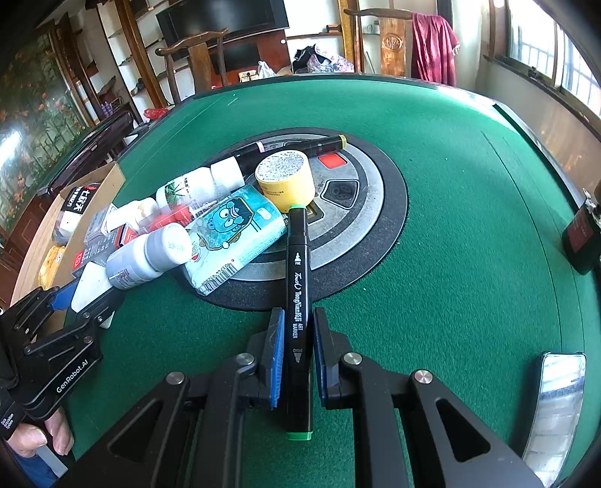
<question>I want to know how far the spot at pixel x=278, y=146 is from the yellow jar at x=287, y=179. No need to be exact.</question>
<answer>11 cm.</answer>
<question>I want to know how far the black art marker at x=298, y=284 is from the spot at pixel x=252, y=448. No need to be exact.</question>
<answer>10 cm.</answer>
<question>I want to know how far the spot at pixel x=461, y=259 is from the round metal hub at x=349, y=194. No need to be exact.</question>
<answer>10 cm.</answer>
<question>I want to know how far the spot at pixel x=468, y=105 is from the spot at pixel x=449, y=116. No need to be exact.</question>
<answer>13 cm.</answer>
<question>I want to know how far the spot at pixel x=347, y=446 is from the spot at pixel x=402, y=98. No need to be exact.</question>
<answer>46 cm.</answer>
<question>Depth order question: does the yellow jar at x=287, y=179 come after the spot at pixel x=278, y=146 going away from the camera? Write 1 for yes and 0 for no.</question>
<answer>0</answer>
